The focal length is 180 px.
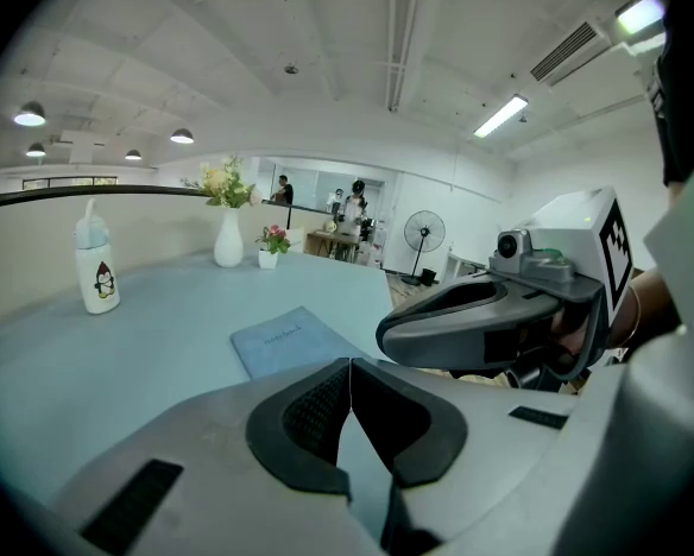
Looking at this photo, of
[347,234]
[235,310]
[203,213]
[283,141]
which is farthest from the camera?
[283,141]

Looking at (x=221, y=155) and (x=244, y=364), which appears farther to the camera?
(x=221, y=155)

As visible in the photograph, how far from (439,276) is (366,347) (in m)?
3.797

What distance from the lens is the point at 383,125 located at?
9.444 feet

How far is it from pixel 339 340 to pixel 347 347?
0.063ft

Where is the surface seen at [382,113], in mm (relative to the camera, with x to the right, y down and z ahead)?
(715, -3327, 2796)

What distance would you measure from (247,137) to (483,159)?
5.213m

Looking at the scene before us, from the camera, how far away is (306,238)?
1.940m

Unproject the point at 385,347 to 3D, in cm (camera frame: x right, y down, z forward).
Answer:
(2.3, 4.2, 10.3)

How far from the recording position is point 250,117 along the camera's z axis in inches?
115.12

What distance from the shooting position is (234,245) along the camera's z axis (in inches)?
21.33

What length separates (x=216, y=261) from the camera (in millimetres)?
538

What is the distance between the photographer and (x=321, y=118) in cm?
291.5

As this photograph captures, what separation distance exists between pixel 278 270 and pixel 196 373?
0.474m

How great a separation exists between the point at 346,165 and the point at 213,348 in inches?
169.73

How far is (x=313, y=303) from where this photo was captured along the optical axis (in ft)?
1.467

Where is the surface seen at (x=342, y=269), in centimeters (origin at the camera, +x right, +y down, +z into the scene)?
(-1.8, -4.0, 79.5)

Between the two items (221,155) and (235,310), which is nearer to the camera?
(235,310)

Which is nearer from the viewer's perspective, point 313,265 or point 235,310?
point 235,310

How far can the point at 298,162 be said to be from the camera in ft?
12.418

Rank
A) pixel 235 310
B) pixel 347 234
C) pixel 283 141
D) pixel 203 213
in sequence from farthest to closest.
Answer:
1. pixel 283 141
2. pixel 347 234
3. pixel 203 213
4. pixel 235 310

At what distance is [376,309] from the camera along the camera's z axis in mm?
484

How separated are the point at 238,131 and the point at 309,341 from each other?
16.707ft
